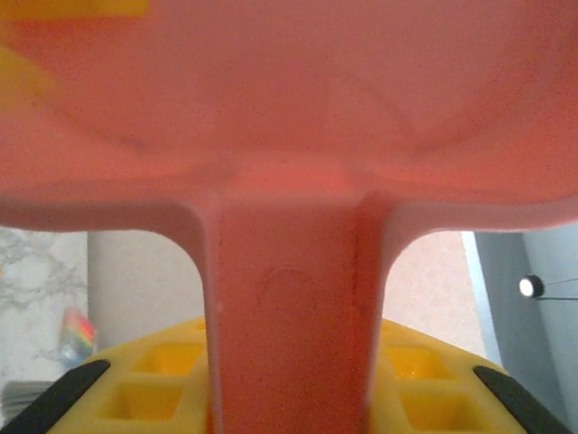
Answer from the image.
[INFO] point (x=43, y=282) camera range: 60.8cm
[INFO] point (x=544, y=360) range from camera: 191.8cm
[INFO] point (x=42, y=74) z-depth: 7.5cm
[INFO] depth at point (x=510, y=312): 196.0cm
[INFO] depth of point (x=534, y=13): 7.6cm
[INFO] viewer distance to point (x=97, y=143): 7.5cm
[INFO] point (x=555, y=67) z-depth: 7.3cm
